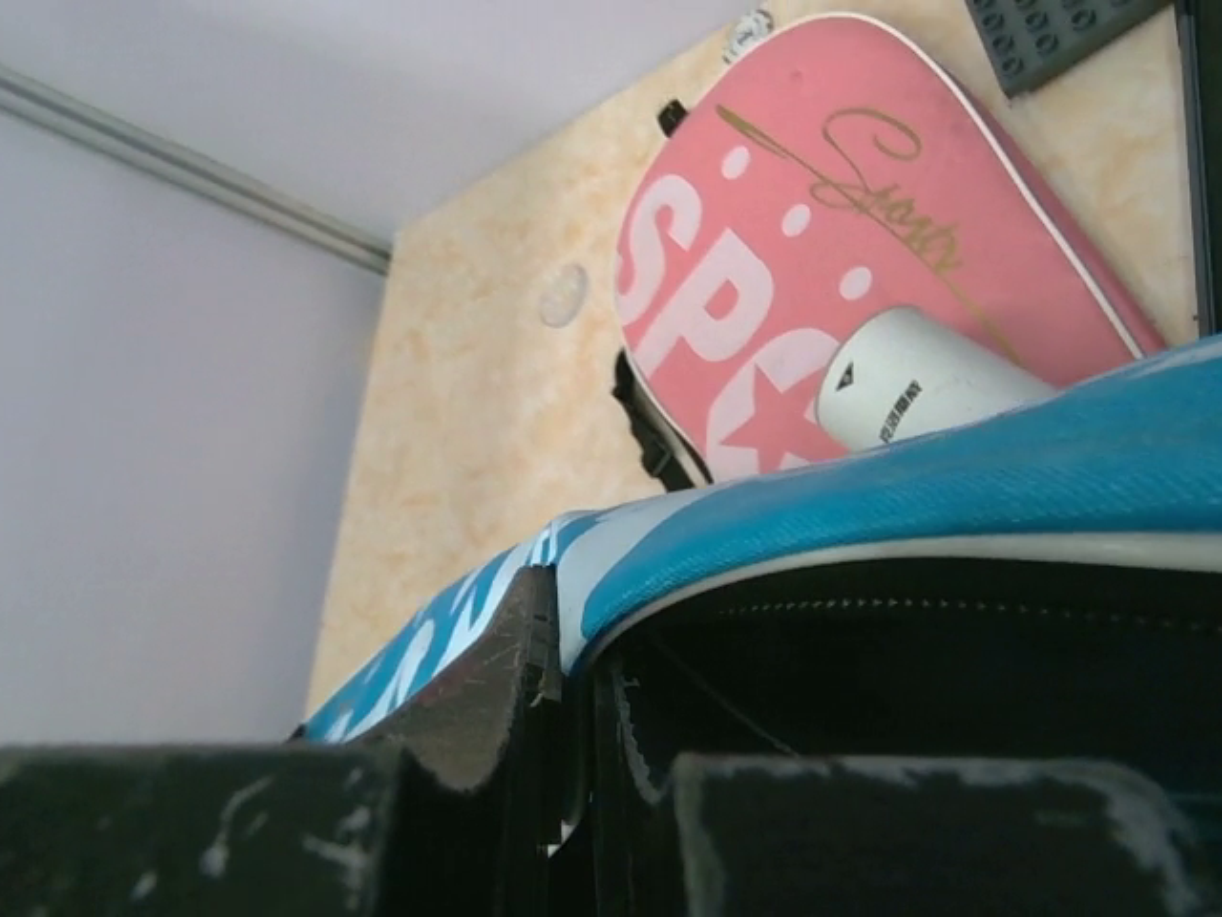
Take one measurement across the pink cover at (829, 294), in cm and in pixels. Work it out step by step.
Real size ≈ 22.4 cm
Opposite edges: (666, 417), (1017, 153)
Apparent size = √((1017 - 666)² + (417 - 153)²) = 439 px
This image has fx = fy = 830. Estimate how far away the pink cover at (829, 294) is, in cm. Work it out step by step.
Distance = focal length · real size / apparent size = 830 · 22.4 / 439 = 42.4 cm
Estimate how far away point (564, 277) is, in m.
0.662
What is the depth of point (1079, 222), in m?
0.366
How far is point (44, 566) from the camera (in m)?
0.729
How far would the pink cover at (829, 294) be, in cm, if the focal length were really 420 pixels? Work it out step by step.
Distance = focal length · real size / apparent size = 420 · 22.4 / 439 = 21.4 cm
